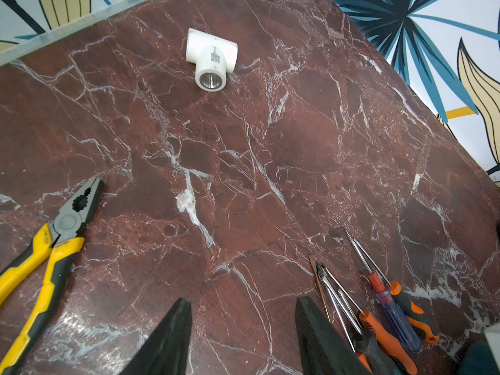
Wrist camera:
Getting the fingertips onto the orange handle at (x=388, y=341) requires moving 6.8 in to the right, 7.0 in down and 3.2 in forward.
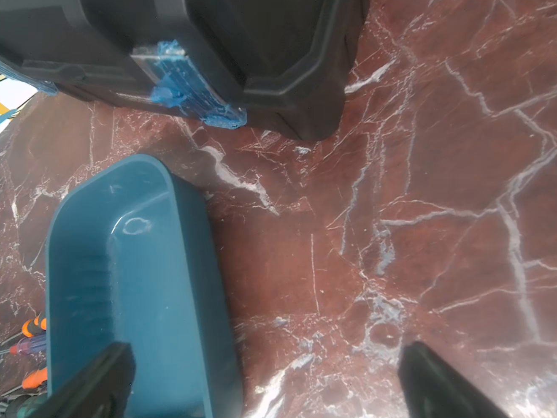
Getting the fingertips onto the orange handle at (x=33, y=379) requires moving 10.6 in to the left, 9.3 in down and 5.5 in forward.
